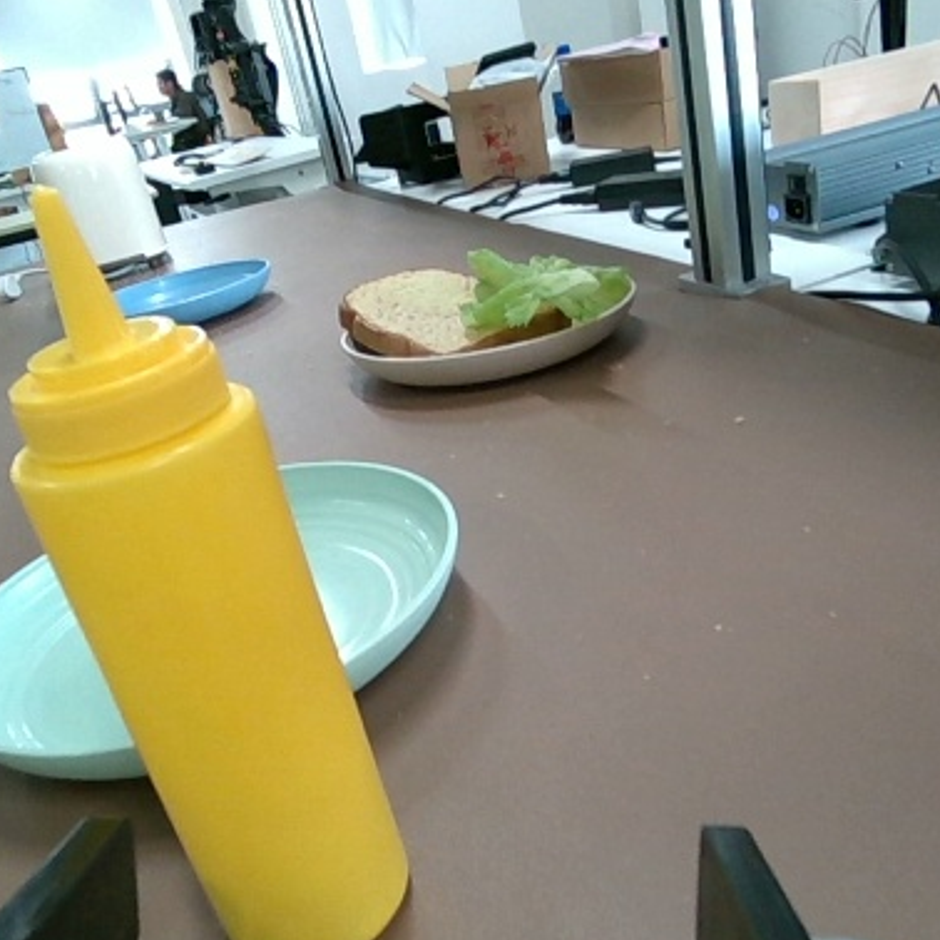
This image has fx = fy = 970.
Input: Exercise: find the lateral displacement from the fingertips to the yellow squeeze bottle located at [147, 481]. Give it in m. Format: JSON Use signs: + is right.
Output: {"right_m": -0.049}
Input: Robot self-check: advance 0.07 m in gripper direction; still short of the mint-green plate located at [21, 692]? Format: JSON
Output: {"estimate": true}
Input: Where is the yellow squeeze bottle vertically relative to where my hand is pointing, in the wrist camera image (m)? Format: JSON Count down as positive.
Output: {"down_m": -0.061}
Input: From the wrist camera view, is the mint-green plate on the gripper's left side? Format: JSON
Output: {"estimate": true}
